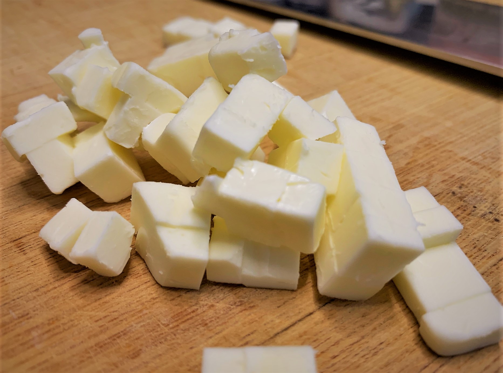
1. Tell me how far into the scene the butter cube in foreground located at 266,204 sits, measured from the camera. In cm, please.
roughly 11.4 centimetres
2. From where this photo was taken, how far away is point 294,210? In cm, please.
roughly 11.4 centimetres
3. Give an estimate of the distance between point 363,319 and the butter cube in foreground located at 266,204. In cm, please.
roughly 3.7 centimetres
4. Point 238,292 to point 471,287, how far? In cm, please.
roughly 5.5 centimetres
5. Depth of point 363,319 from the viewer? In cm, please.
roughly 12.4 centimetres
